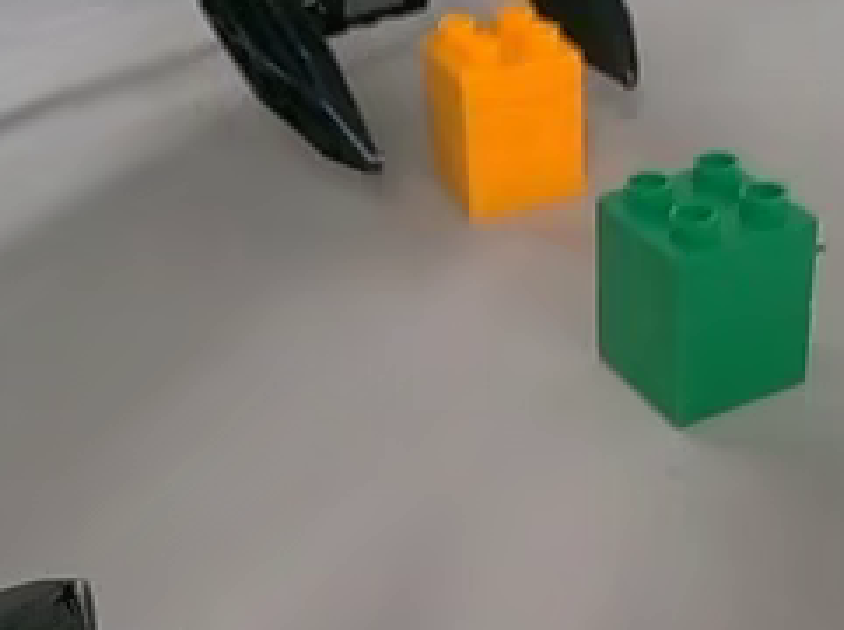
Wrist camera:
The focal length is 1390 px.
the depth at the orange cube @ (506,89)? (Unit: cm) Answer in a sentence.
The orange cube @ (506,89) has a depth from the camera of 33.7 centimeters.

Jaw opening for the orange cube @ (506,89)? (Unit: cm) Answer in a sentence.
The width of the orange cube @ (506,89) is 3.8 centimeters.

